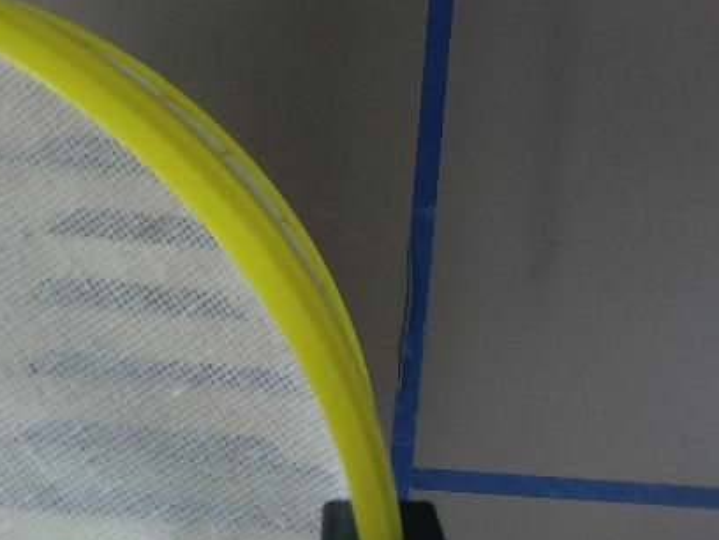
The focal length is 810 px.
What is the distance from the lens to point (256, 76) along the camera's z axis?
331 mm

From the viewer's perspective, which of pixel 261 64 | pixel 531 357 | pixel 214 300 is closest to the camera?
pixel 214 300

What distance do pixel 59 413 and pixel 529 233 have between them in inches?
9.08

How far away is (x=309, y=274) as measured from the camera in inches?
4.69

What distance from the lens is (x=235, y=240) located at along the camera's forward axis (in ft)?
0.376

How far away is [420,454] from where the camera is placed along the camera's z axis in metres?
0.361

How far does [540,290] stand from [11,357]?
0.239 m

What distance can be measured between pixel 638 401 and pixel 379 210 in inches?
5.54

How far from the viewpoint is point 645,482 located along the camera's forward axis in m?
0.369

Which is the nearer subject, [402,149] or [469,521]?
[402,149]

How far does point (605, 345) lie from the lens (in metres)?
0.358

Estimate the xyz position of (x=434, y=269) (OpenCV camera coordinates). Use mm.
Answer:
(32, 0, 348)

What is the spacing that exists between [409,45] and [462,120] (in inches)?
1.50

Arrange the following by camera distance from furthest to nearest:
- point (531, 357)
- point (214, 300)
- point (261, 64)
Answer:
point (531, 357) → point (261, 64) → point (214, 300)

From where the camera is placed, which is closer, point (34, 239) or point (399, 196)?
point (34, 239)

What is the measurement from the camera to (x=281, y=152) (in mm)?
336

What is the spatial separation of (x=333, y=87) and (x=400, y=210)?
0.058m

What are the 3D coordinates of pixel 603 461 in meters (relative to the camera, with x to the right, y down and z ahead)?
(0.107, 0.084, 0.366)

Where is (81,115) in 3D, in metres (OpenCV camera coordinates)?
(-0.051, -0.028, 0.147)

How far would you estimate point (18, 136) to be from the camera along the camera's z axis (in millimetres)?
150

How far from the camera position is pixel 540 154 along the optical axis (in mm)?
343

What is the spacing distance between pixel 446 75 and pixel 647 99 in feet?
0.277
